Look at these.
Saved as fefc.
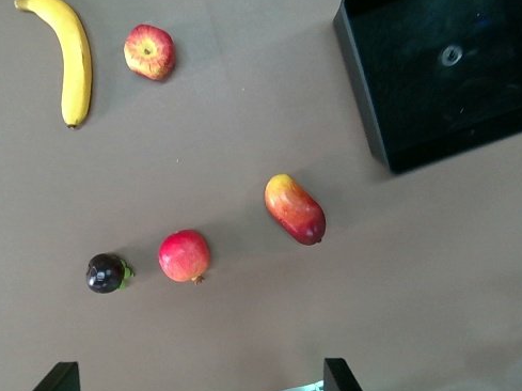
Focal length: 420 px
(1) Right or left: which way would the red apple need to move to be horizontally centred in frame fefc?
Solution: right
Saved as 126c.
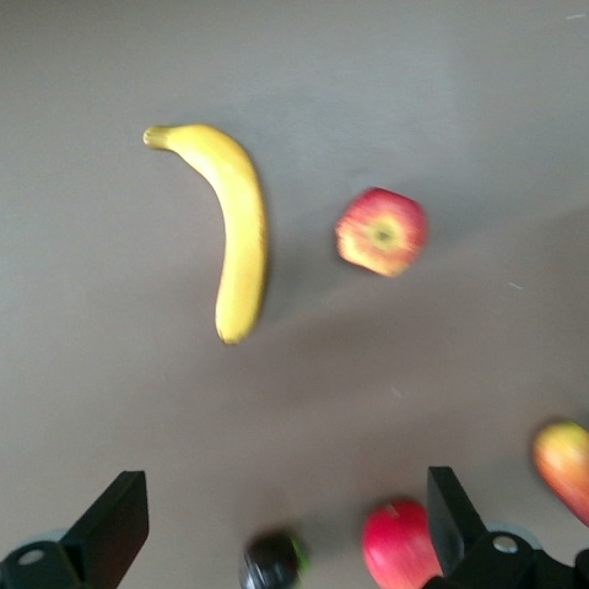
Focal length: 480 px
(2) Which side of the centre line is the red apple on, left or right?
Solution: right
